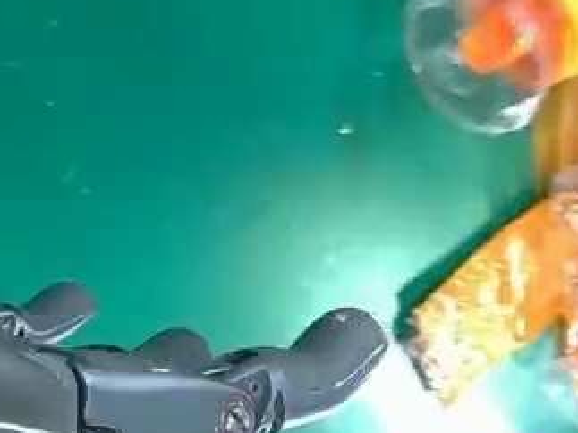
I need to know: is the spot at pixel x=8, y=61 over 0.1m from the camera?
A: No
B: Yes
B
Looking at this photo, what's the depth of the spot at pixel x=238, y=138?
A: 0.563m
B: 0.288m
B
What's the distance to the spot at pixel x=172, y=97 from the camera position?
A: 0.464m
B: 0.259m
B
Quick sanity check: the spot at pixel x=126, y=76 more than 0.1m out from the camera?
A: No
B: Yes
B
